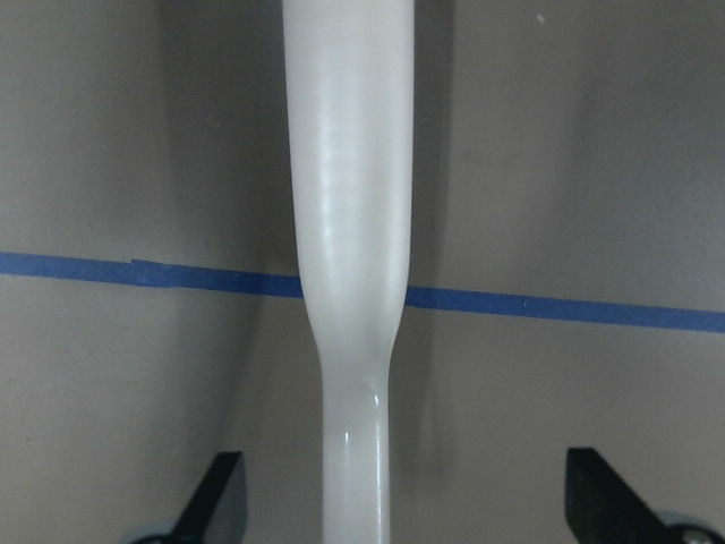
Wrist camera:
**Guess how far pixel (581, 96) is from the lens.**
Roughly 0.211 m from the viewpoint.

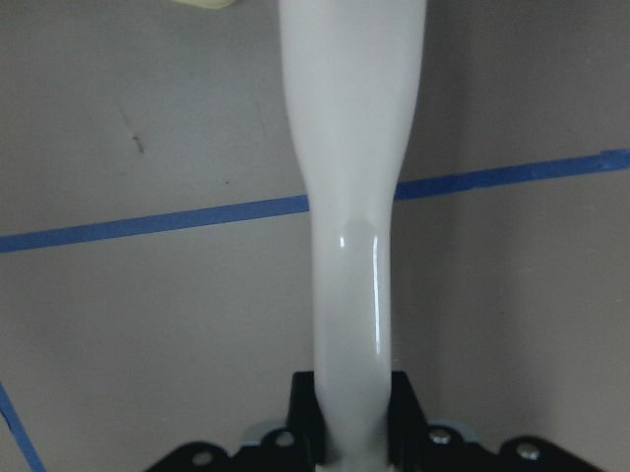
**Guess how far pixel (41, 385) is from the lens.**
Roughly 0.288 m from the viewpoint.

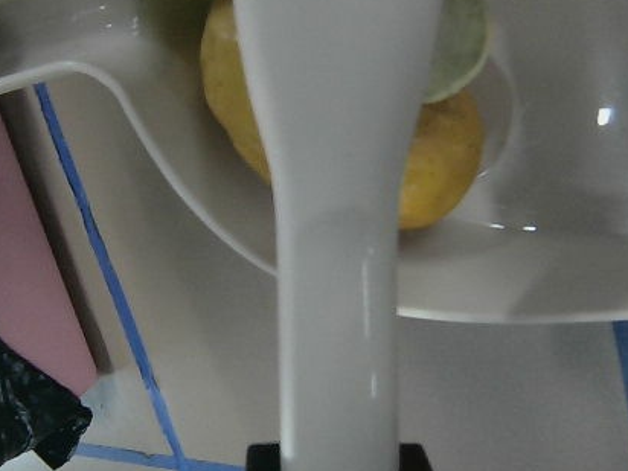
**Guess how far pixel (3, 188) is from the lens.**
Roughly 0.323 m from the viewpoint.

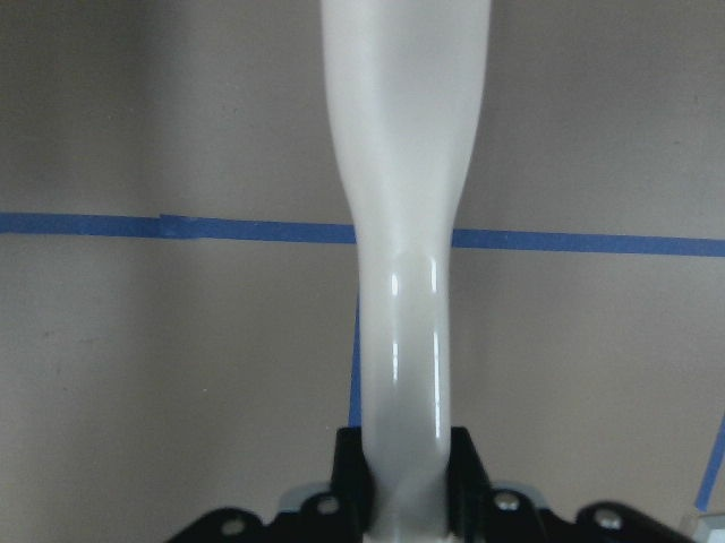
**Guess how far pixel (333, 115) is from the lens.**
Roughly 0.140 m from the viewpoint.

